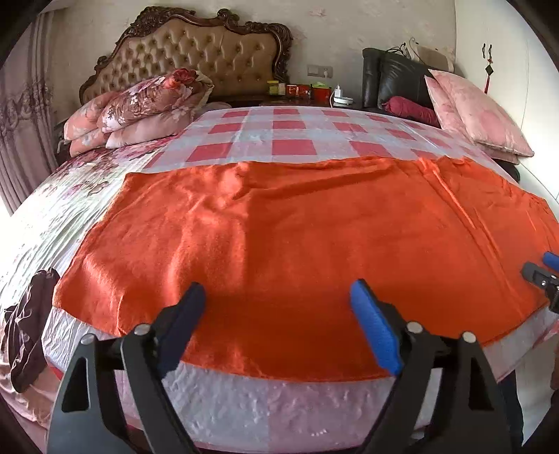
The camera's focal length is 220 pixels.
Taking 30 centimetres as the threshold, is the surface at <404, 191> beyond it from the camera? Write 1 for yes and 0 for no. 0
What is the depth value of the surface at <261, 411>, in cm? ~7.1 centimetres.
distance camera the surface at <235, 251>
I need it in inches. ~5.3 inches.
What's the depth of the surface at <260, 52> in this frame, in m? ~1.067 metres.
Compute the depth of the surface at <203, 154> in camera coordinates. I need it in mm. ~264 millimetres.
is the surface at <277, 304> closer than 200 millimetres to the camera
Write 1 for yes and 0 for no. 1
